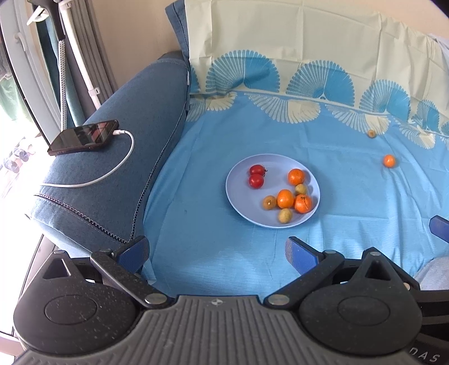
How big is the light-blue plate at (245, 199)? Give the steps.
Real size ≈ 19.8 cm
Opposite edges: (225, 185), (320, 197)
Size in the image = √((320 − 225)² + (197 − 185)²) = 96 px
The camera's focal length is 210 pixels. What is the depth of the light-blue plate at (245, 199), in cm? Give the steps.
Depth = focal length × real size ÷ size in the image = 210 × 19.8 ÷ 96 = 43.3 cm
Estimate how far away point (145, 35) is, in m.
0.72
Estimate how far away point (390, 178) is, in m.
0.42
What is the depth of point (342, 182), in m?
0.43
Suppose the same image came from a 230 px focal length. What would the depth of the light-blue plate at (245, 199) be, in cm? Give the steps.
Depth = focal length × real size ÷ size in the image = 230 × 19.8 ÷ 96 = 47.4 cm
